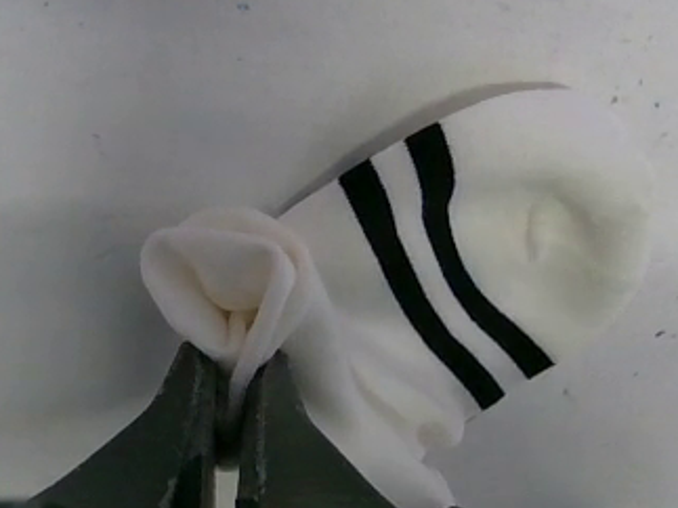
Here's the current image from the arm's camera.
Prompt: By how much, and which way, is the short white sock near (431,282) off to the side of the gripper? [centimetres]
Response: right 3.8 cm

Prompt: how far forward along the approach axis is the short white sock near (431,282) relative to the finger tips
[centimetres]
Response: 2.5 cm

